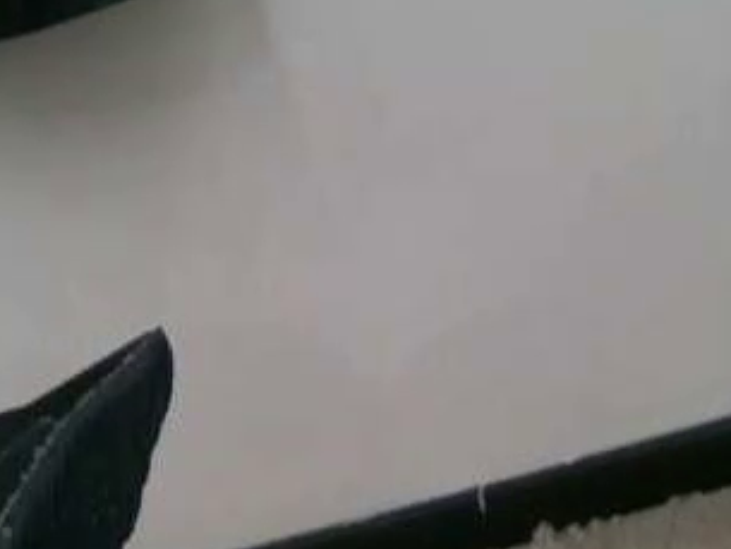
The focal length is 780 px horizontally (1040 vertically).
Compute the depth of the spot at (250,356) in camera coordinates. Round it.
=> 0.60 m
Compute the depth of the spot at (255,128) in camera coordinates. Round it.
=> 0.53 m
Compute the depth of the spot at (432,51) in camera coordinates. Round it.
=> 0.51 m
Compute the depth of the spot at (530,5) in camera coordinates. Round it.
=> 0.50 m
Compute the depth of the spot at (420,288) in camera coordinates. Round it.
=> 0.58 m
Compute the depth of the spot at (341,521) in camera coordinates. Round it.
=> 0.66 m
